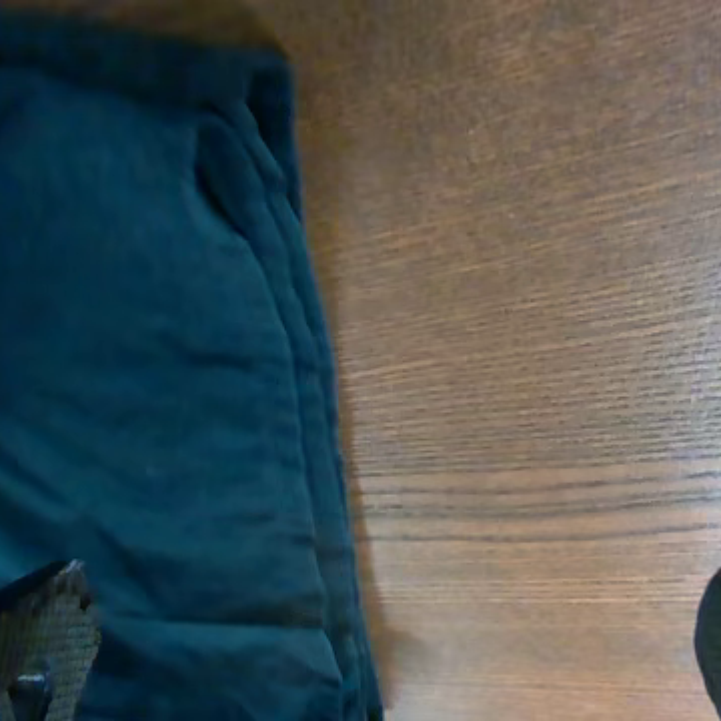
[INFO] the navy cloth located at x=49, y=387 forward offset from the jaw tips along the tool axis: 13.2cm
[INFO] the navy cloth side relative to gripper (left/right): left
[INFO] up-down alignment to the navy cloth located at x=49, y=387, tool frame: down by 3.3cm
